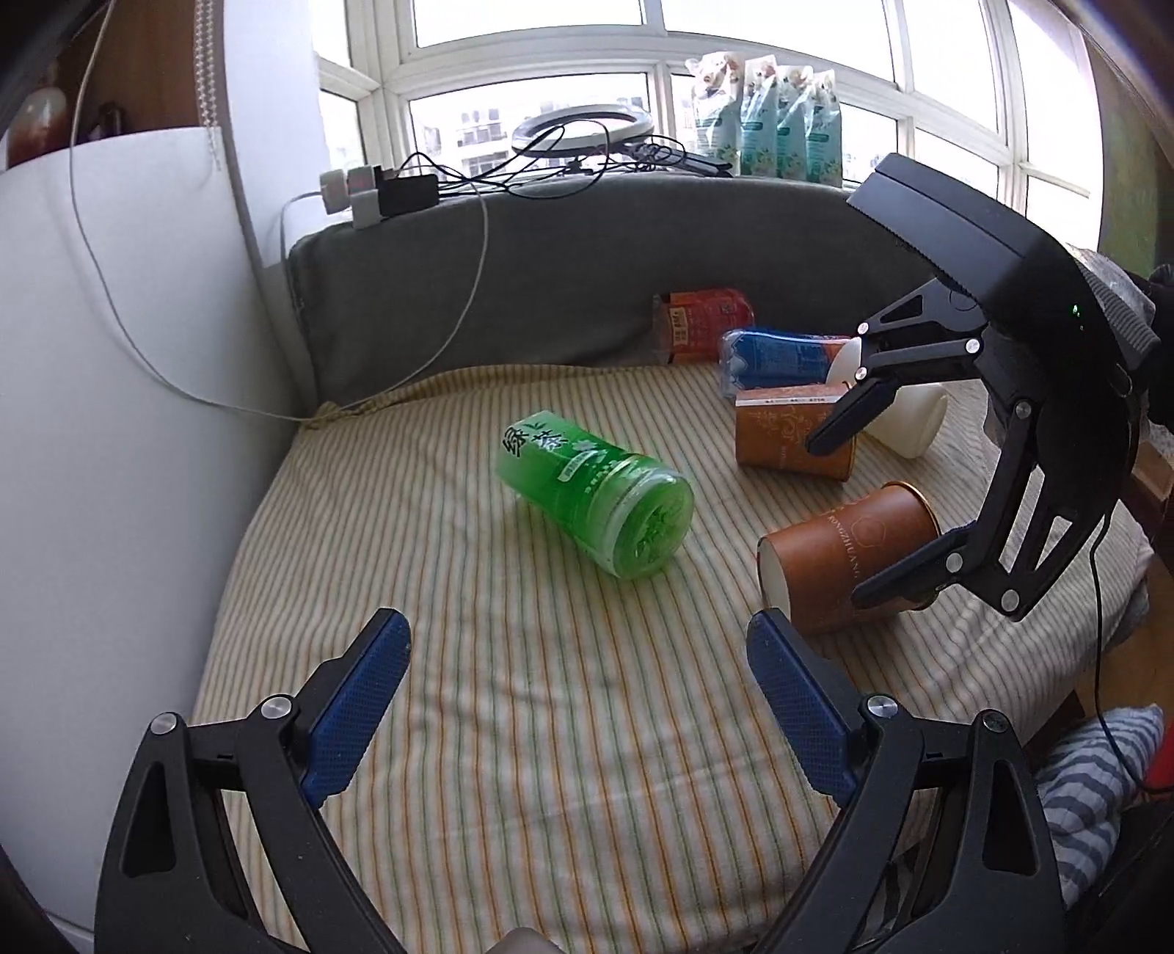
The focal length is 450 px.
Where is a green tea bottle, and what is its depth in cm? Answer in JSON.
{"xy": [621, 505], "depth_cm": 21.6}
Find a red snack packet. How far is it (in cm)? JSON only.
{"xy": [690, 323], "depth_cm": 41.7}
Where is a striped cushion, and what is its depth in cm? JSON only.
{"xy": [580, 766], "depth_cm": 17.1}
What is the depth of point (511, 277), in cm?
41.9
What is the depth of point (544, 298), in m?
0.436
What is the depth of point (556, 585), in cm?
25.3
